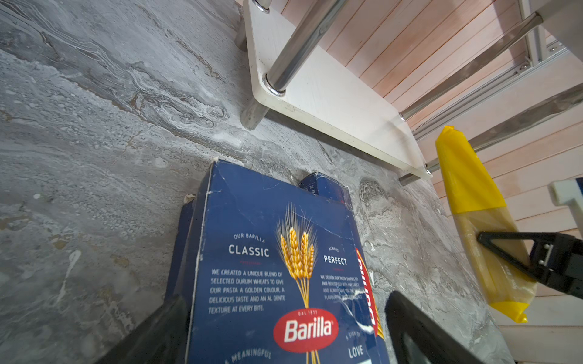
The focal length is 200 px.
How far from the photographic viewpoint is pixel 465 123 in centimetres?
74.1

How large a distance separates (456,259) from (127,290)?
72.9cm

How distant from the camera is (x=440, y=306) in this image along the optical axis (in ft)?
1.289

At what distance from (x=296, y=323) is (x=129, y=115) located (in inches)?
8.38

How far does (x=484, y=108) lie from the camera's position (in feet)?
2.320

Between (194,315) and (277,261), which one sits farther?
(277,261)

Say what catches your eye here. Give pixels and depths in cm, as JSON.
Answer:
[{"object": "wide Barilla box", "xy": [268, 267], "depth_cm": 12.8}]

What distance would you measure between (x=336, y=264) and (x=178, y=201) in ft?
0.475

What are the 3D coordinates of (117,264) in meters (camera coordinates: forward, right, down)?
(0.140, -0.115, 0.049)

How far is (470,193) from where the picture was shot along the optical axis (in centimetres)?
33.8

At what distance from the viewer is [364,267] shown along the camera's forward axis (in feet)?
0.620

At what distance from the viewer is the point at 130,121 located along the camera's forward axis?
184 millimetres

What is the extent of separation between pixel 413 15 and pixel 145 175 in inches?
26.29

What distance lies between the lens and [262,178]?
0.506ft

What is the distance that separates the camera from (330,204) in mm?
192

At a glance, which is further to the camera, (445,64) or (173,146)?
(445,64)

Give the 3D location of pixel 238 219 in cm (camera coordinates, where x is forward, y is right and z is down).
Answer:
(13.1, -3.0, 1.9)

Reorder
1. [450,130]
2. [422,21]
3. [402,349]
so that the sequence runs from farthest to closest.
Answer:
1. [422,21]
2. [450,130]
3. [402,349]
